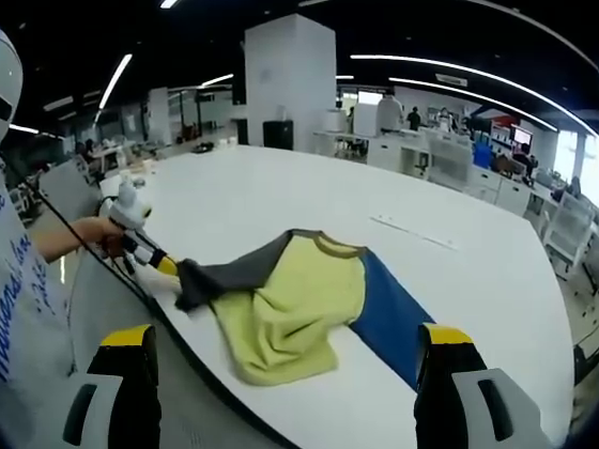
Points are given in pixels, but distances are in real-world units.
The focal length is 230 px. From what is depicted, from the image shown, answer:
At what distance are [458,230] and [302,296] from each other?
563 millimetres

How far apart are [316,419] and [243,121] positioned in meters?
3.928

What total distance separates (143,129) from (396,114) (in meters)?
6.238

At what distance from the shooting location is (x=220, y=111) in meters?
5.376

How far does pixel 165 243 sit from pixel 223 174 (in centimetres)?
58.3

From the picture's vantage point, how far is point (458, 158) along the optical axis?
1.441m

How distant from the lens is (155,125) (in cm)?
494.7

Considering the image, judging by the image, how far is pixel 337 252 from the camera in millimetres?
494

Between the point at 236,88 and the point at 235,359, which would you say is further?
the point at 236,88

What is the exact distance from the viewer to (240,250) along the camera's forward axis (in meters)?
0.504

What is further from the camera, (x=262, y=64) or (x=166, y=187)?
(x=262, y=64)

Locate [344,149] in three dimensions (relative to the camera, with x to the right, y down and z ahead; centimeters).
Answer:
(77.4, -127.1, 362.4)

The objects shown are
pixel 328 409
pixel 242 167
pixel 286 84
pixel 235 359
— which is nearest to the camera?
pixel 328 409

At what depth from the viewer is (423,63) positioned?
411.6cm

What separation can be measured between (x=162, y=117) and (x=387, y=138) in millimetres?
5852

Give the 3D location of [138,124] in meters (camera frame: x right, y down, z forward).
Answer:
(-4.355, -2.805, 4.605)

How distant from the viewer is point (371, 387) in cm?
23.4

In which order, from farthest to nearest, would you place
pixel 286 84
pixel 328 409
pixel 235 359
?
pixel 286 84 → pixel 235 359 → pixel 328 409

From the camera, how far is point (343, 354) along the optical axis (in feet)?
0.936

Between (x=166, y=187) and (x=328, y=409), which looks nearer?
(x=328, y=409)

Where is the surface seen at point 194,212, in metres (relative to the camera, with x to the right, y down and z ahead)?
(-0.342, -0.042, 0.680)

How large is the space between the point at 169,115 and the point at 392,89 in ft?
20.627

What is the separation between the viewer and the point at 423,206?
0.742 metres
